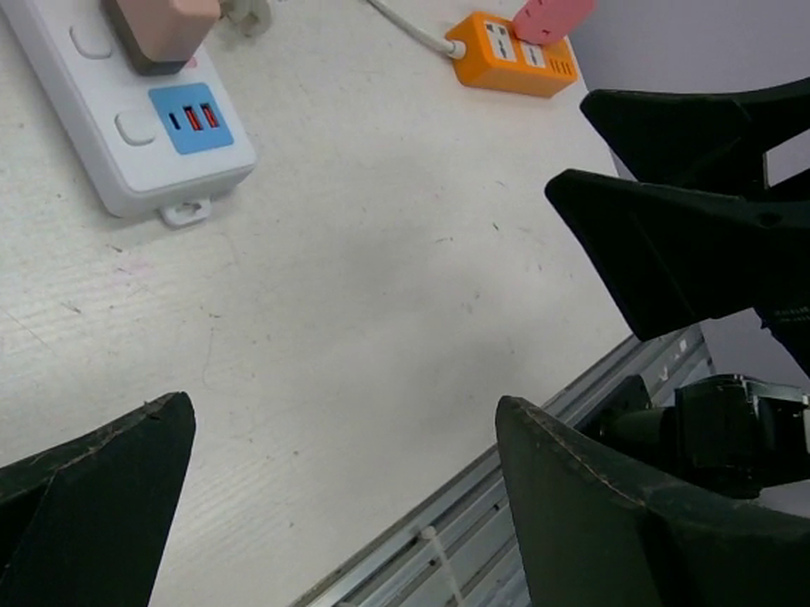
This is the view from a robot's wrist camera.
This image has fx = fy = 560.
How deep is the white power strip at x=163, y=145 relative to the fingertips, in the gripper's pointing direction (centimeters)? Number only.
15.5

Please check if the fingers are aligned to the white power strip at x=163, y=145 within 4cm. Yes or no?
no

